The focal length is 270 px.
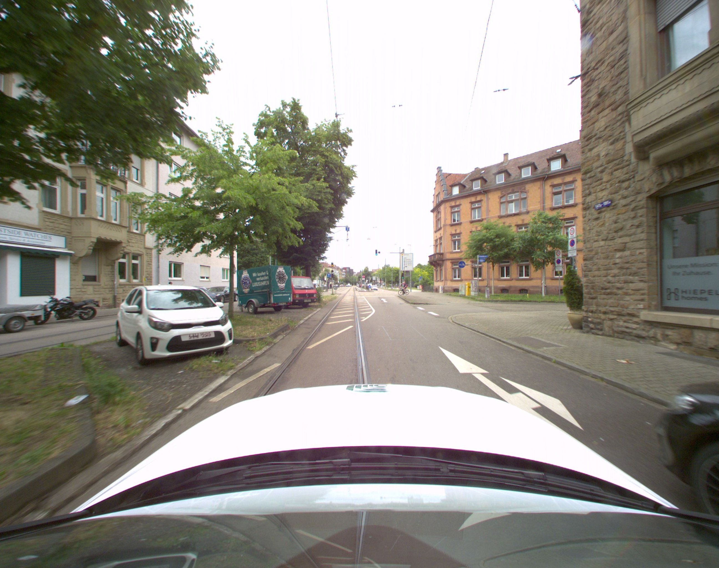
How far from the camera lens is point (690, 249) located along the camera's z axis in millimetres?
9783

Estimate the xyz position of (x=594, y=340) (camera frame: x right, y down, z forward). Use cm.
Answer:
(559, 140, 654)

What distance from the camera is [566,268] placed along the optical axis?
8.12 meters

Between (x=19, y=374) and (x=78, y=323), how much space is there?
1023 cm

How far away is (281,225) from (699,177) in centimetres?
1024

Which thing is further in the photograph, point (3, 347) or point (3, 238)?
point (3, 238)

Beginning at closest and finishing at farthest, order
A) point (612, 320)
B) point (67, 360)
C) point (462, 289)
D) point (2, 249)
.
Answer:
point (67, 360) < point (612, 320) < point (2, 249) < point (462, 289)

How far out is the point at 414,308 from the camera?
16.6 metres

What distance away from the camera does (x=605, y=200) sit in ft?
22.7

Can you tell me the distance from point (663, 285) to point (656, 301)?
364 millimetres

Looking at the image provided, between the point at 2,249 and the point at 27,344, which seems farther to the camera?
the point at 2,249

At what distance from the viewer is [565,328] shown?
26.8 ft

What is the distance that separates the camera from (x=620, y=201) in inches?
257

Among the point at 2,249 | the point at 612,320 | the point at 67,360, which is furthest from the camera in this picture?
the point at 2,249

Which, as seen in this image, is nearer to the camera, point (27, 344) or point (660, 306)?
point (660, 306)

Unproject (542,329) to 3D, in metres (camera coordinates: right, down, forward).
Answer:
(5.45, 1.43, 8.22)

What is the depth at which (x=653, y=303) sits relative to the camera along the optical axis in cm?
604

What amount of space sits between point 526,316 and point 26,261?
23.3 meters

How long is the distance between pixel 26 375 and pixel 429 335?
26.2ft

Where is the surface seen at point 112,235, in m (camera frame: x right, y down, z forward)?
(-15.18, -2.81, 16.20)

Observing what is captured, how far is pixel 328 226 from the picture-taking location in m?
19.6

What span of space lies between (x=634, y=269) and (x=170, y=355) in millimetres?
10027

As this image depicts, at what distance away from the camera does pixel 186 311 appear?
18.1 feet
